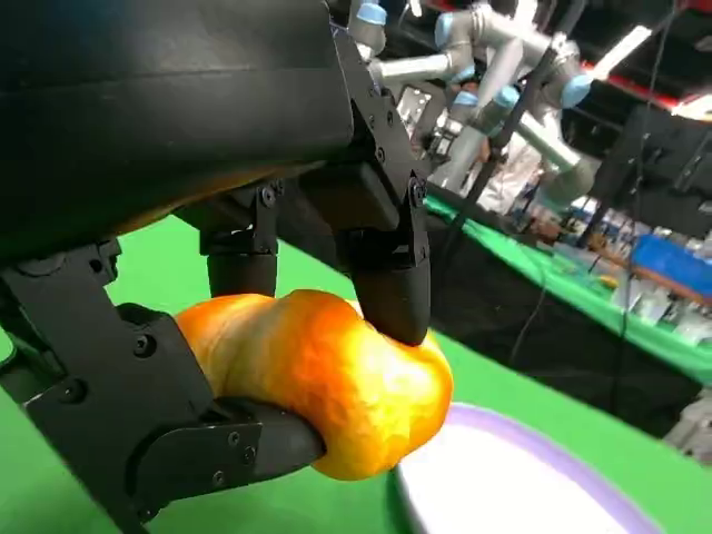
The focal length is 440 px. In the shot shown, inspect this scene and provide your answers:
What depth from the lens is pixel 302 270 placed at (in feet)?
1.80

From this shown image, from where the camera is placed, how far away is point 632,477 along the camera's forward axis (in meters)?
0.40

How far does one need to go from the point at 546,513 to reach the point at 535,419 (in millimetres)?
153

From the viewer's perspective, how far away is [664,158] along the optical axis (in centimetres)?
210.3

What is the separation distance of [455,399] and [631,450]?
0.734 ft

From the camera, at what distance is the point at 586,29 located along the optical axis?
3621mm

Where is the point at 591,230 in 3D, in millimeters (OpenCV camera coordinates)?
(1224, -203, 2328)

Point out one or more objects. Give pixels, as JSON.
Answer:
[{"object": "roll", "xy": [323, 379]}]

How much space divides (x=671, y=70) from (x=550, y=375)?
4.45 metres

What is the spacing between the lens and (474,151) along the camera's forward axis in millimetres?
1776

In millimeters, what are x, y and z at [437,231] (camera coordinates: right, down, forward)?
(167, -81, 968)

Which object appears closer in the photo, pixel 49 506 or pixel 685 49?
pixel 49 506

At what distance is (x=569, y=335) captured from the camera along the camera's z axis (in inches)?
36.62

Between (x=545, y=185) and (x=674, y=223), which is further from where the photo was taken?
(x=674, y=223)

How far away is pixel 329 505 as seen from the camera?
0.717 ft

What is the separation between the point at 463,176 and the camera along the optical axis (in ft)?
6.02

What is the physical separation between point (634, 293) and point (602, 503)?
2.531 ft

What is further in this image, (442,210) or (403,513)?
(442,210)
